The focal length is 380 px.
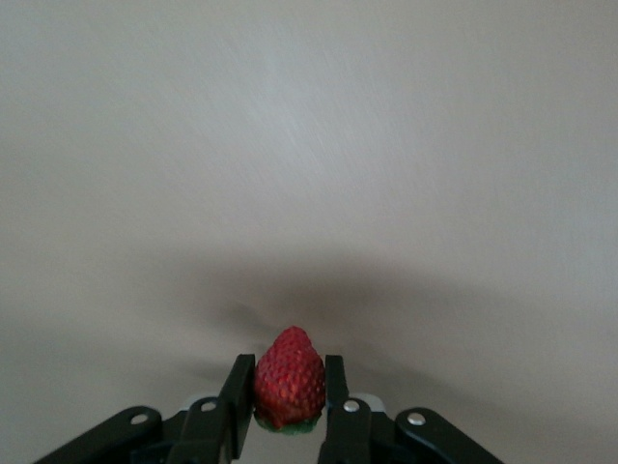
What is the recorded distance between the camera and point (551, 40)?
0.173 m

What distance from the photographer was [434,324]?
0.607 feet

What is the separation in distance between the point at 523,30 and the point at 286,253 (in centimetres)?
15.3

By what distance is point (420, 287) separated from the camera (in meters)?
0.183

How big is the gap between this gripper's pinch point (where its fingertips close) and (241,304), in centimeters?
4.3

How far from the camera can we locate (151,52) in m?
0.175

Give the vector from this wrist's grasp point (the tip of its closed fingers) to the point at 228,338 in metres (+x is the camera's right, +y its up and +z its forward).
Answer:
(-0.031, 0.011, 0.022)

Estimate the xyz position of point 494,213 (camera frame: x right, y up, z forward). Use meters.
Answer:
(0.088, 0.011, 0.180)

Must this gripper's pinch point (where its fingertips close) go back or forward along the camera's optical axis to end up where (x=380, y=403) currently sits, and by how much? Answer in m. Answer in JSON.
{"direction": "back", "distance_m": 0.026}

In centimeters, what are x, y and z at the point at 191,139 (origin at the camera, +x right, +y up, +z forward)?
(-5.7, 4.6, 17.8)

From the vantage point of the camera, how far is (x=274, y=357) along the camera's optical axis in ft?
0.489

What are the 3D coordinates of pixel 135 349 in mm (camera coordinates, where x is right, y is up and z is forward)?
(-89, -57, 187)

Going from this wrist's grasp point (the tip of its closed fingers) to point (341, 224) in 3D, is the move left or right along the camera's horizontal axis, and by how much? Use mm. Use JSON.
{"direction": "right", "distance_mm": 24}

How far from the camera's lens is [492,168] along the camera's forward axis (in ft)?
0.585

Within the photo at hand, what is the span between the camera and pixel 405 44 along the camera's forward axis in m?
0.174

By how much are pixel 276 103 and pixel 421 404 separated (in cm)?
16.5

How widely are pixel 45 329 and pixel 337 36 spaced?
0.203 meters

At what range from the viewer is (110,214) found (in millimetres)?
182

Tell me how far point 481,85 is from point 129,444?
19.6cm

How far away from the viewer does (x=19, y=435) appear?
0.192 metres

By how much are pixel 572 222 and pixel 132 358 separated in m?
0.227

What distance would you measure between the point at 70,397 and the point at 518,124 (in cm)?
26.0
